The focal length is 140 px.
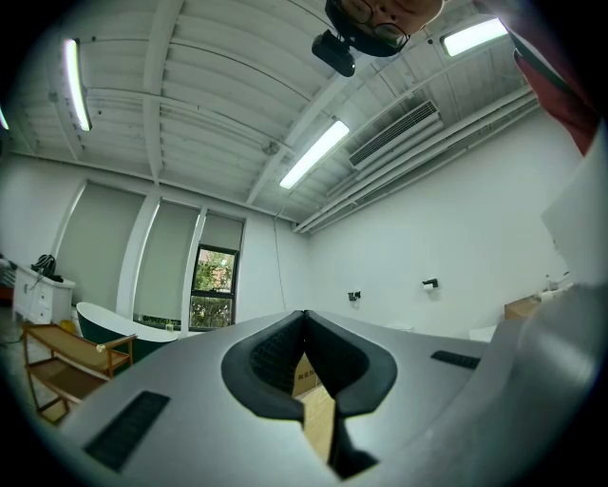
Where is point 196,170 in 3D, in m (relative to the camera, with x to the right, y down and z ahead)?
(-1.991, -1.323, 2.097)

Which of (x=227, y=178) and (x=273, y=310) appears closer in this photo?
(x=227, y=178)

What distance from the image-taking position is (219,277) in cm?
259.9

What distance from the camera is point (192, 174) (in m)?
2.150

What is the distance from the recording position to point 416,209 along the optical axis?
6.181 feet

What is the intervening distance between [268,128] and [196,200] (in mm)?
2048

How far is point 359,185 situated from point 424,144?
3.812 ft

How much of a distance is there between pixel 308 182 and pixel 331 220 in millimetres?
1081

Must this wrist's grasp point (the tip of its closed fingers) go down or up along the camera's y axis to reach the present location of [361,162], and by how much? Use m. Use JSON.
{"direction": "up", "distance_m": 1.245}

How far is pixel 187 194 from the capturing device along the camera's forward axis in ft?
7.809

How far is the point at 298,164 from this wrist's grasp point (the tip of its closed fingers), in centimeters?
206.2

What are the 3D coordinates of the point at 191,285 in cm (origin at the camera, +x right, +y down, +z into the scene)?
(-204.9, 78.0, 214.2)

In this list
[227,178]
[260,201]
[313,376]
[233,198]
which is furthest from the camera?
[260,201]

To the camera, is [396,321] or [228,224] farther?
[228,224]

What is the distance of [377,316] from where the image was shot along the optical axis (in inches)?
80.04

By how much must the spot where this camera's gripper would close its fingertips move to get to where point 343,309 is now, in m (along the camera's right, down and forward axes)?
(0.737, 1.239, 2.462)

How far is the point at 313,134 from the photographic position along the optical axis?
5.681 feet

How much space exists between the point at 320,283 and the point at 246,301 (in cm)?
164.9

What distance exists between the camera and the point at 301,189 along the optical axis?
2.816m

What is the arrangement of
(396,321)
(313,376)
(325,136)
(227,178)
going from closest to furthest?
(313,376)
(325,136)
(396,321)
(227,178)

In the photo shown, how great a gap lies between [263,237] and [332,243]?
1.558m

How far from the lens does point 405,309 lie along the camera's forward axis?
1734 mm

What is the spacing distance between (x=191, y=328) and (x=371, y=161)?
13.715 feet

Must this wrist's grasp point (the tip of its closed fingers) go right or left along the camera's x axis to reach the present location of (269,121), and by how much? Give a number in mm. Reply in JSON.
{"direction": "left", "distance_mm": 477}

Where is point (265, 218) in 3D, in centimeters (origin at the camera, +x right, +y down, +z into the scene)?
(-94.6, -59.0, 335.5)

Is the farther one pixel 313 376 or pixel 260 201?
pixel 260 201

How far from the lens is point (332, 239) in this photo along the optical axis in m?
3.225
